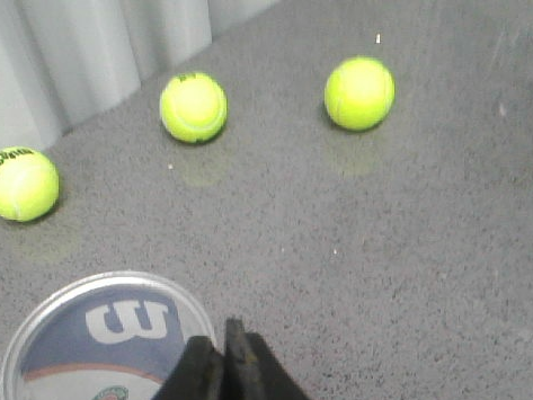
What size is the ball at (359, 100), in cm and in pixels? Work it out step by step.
Actual span ≈ 6.9 cm
Endpoints: (359, 56), (359, 130)
Span in pixels = 130 − 56 = 74 px
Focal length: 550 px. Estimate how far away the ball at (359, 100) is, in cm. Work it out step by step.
Distance = focal length × actual span ÷ span in pixels = 550 × 6.9 ÷ 74 = 51.3 cm
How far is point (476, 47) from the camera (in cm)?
64.1
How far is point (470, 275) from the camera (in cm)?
44.2
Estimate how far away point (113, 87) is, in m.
0.640
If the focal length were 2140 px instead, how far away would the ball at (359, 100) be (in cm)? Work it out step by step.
Distance = focal length × actual span ÷ span in pixels = 2140 × 6.9 ÷ 74 = 199.5 cm
